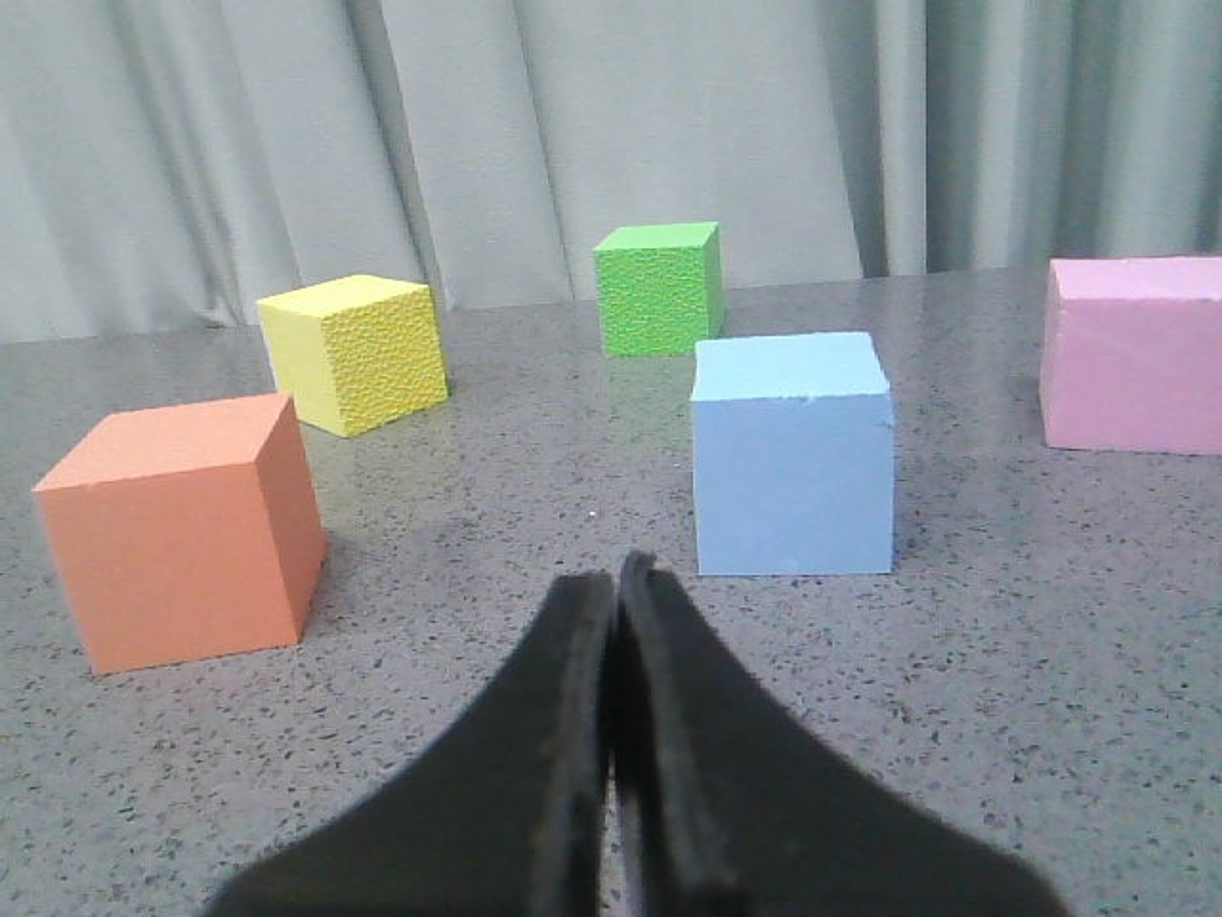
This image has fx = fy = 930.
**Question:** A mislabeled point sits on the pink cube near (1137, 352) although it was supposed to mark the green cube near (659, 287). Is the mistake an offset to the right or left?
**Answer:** right

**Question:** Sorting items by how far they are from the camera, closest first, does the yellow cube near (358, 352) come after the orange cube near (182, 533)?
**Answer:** yes

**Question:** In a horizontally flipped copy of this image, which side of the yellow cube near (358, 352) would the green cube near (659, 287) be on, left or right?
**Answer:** left

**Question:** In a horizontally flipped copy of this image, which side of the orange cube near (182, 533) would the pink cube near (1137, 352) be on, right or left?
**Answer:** left

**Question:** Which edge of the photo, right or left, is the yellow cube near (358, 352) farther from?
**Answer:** right

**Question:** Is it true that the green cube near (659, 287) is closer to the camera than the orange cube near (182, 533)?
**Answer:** no

